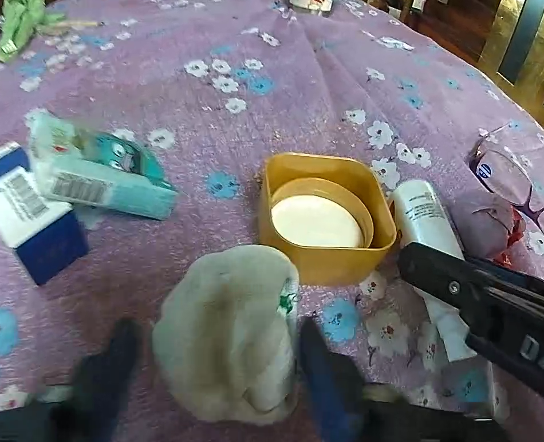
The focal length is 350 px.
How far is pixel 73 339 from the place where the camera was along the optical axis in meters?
0.132

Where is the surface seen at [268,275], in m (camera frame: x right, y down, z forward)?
(-0.001, 0.017, 0.111)

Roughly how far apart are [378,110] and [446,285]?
0.207m

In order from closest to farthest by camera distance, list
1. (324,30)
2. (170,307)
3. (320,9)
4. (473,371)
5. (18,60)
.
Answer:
(170,307), (473,371), (18,60), (324,30), (320,9)

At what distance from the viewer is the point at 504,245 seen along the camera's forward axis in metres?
0.173

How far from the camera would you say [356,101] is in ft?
0.988

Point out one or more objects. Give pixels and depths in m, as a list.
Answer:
- crumpled rag (226, 339): 0.101 m

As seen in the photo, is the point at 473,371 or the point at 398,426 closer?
the point at 398,426

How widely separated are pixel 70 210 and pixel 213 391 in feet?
0.329

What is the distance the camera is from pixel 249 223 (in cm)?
19.3

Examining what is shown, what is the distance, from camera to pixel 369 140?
0.264m

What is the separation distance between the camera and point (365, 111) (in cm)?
29.1

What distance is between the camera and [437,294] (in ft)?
0.443

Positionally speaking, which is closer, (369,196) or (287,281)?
(287,281)

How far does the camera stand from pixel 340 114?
28.4 centimetres

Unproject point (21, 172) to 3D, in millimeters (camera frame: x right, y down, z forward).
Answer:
(-126, -26, 145)

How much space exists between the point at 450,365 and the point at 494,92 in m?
0.412

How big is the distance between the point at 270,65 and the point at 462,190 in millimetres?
215
